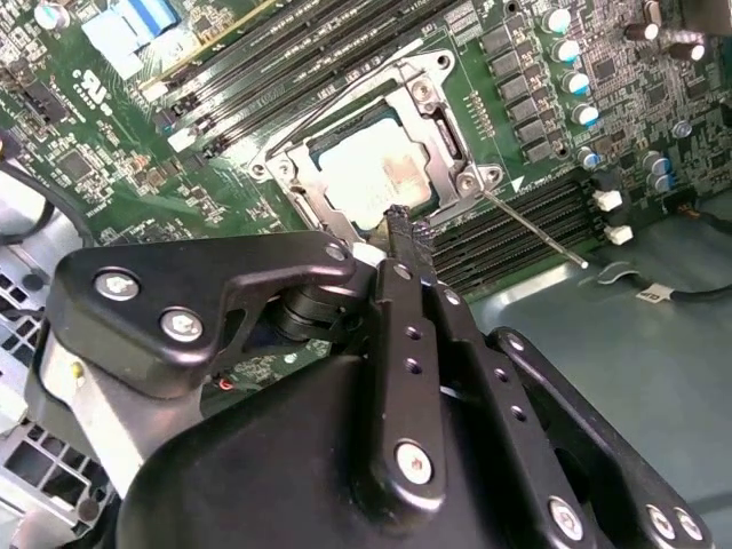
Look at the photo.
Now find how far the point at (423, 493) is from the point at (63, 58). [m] Just about 0.219 meters.
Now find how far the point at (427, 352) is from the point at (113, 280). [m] Just about 0.056 meters.
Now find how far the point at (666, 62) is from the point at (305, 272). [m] Just about 0.184 meters.
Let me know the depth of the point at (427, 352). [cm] Maybe 8.8 centimeters.
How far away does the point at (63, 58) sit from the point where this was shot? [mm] Its depth is about 187 millimeters.
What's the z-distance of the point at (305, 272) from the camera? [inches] Around 4.0 inches.
